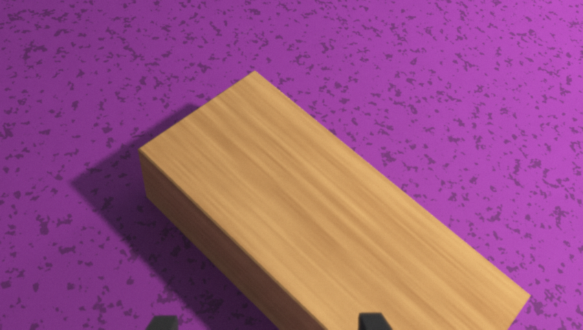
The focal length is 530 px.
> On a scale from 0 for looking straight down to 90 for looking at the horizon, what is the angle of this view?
Around 34°.
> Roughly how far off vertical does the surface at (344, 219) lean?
Around 90°.
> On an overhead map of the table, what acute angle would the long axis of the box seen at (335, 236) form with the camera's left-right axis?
Around 43°.
